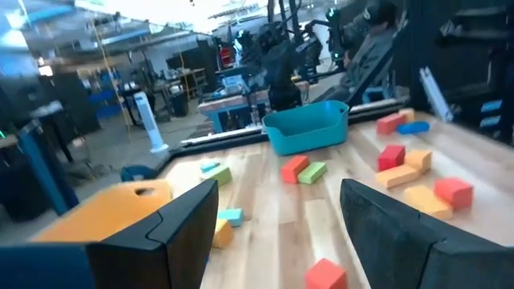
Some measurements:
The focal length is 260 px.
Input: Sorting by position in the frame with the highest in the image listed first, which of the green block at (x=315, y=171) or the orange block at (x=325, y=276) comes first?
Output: The green block
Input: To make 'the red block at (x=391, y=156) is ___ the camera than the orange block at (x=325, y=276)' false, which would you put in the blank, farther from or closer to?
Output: Closer to
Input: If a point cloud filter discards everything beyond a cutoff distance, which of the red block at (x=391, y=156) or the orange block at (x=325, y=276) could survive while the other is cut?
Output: The orange block
